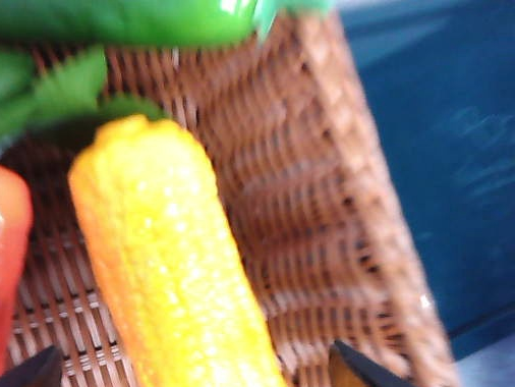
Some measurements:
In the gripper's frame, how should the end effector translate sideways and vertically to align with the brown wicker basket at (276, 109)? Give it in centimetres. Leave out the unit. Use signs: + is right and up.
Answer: 2.6, 5.9
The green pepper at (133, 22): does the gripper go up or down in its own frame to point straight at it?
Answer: up
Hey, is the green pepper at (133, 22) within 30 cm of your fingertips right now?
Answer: Yes.
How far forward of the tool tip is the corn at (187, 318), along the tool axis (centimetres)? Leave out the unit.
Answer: 1.2
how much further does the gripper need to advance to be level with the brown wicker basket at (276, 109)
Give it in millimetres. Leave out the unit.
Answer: 60
